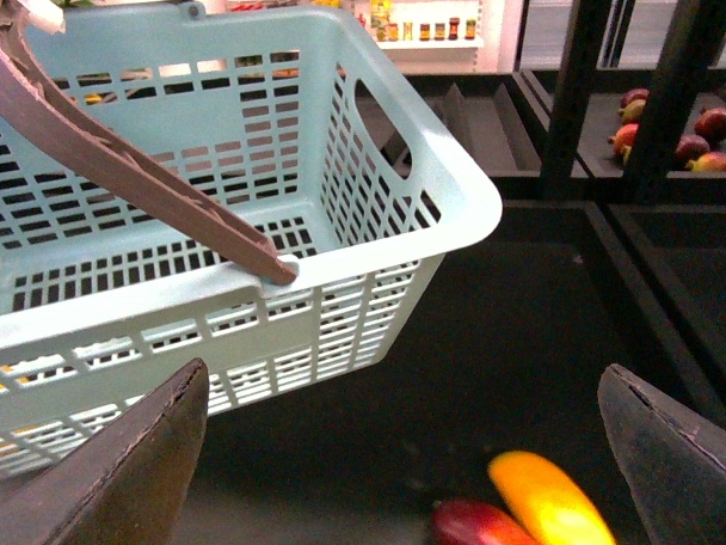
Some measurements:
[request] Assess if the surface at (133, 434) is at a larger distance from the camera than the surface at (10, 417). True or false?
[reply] false
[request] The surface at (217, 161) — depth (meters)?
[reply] 0.443 m
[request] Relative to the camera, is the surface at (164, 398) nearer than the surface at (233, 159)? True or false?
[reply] true
